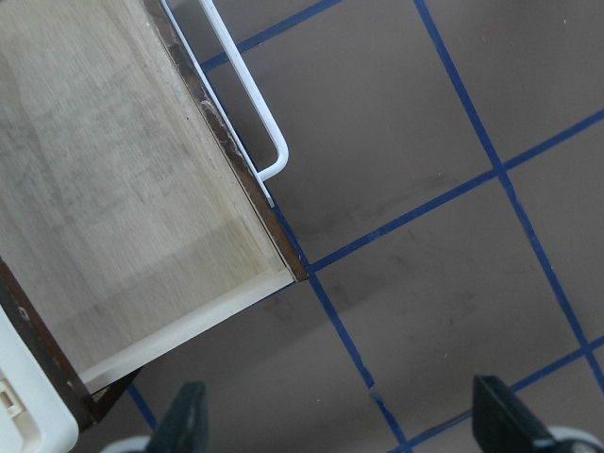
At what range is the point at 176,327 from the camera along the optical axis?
327 mm

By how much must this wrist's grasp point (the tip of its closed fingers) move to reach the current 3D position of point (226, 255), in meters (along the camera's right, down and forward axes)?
(-0.076, -0.035, 0.191)

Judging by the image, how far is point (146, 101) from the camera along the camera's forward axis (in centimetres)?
34.0

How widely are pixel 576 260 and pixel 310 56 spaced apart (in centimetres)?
37.4

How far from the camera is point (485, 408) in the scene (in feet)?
0.44

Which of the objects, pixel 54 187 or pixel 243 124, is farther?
pixel 243 124

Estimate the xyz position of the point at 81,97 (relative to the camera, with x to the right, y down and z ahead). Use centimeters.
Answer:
(-17.3, -9.6, 33.2)

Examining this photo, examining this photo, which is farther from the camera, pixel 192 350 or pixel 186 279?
pixel 192 350

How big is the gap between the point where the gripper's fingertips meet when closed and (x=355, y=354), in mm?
346

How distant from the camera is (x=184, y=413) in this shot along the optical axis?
0.398ft

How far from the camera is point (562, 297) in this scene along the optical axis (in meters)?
0.49

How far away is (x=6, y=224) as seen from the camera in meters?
0.33

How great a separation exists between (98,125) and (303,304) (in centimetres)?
27.2

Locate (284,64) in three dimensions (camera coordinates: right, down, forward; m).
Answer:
(-0.024, -0.169, 0.463)

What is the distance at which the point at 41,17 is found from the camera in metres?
0.33

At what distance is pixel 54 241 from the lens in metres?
0.34

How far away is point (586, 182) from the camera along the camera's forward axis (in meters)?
0.48

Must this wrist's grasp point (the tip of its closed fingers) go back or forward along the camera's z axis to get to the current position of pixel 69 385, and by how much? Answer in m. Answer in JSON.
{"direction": "forward", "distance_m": 0.116}

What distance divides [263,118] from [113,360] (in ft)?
0.69

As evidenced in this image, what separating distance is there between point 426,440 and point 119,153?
448 mm

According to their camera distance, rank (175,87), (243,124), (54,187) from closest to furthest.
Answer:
(175,87)
(54,187)
(243,124)

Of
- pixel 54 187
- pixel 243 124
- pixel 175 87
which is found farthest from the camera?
pixel 243 124

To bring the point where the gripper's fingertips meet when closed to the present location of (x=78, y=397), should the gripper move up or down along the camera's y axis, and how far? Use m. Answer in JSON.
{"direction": "down", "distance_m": 0.051}

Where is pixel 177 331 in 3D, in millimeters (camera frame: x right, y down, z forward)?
(-96, 80, 322)

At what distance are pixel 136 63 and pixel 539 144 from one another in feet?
1.36

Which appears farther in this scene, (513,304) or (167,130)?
(513,304)

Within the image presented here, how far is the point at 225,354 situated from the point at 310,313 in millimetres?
105
